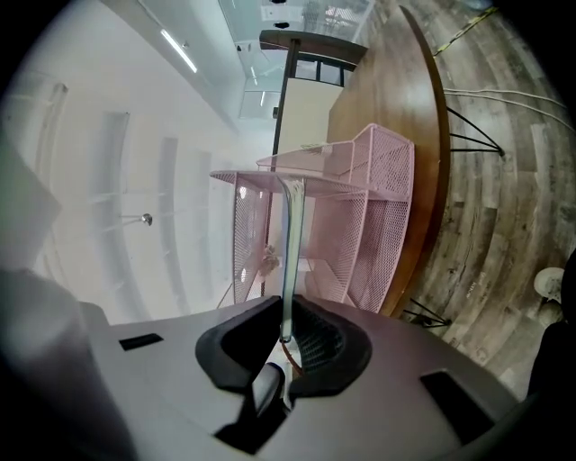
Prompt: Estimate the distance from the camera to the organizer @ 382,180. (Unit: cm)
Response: Somewhere near 14.9 cm.

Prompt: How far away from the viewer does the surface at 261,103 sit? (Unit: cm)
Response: I'd say 270.3 cm.

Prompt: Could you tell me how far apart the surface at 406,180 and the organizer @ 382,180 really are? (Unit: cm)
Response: About 4.4 cm apart.

